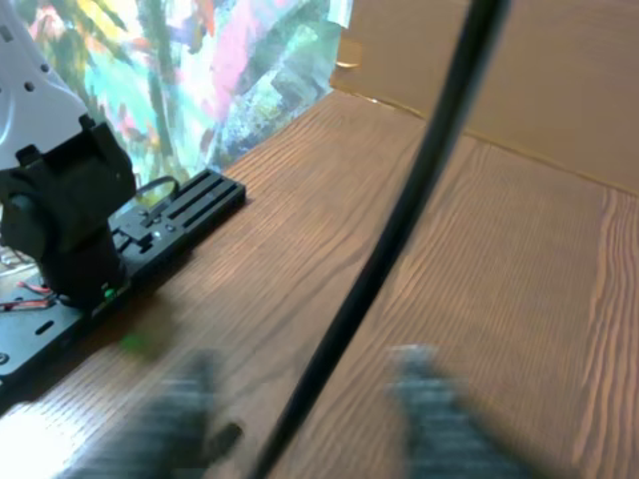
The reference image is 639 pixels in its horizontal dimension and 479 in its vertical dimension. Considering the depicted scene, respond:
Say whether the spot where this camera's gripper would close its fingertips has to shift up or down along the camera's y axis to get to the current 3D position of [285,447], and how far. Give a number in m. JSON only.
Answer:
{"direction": "down", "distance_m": 0.125}

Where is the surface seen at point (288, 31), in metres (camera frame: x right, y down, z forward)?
(-0.069, -0.452, 0.929)

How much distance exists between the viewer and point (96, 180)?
1.035ft

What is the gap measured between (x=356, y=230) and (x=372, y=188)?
0.091 m

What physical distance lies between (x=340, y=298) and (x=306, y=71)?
2.066ft

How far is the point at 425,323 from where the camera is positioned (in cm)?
43.0

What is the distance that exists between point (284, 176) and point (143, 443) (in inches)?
20.94

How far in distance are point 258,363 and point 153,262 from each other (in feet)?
0.485

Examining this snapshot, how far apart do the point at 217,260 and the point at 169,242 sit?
5.3 cm

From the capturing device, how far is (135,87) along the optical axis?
141.6cm

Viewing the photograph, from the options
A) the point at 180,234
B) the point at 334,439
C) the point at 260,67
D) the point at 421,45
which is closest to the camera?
the point at 334,439

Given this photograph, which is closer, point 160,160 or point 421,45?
point 421,45

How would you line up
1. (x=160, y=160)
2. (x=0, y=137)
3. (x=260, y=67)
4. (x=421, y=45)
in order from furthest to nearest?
1. (x=160, y=160)
2. (x=260, y=67)
3. (x=421, y=45)
4. (x=0, y=137)

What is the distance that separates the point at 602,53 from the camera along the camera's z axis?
1.922ft

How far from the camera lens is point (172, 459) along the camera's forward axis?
2.76 inches

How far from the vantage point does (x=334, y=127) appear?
2.265 feet

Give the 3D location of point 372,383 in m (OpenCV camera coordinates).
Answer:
(0.045, 0.124, 0.376)

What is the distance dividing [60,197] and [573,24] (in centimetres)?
64.6

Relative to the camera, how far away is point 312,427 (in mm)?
341

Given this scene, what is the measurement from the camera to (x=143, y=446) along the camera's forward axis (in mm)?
61

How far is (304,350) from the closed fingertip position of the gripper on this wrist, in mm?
302

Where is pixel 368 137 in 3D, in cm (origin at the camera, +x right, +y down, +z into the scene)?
(7.5, -15.9, 67.7)

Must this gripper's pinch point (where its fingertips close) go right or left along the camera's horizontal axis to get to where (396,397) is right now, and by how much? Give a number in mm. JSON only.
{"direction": "right", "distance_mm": 70}

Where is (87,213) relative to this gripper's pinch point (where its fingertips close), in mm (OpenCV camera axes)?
(-166, -54, 214)

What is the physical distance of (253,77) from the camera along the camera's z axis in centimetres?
107.0

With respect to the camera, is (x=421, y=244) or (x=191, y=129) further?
(x=191, y=129)

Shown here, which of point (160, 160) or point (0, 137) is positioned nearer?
point (0, 137)
